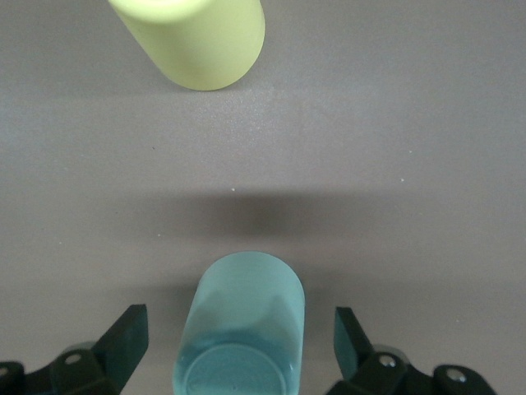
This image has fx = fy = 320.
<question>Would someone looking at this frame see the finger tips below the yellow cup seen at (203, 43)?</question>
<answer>yes</answer>
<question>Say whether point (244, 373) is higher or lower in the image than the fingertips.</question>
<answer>lower</answer>
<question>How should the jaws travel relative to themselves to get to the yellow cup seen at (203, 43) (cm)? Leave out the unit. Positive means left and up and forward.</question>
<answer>[1.7, 13.1, -0.6]</answer>
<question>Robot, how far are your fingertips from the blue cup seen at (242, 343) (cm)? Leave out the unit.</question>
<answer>3.8</answer>
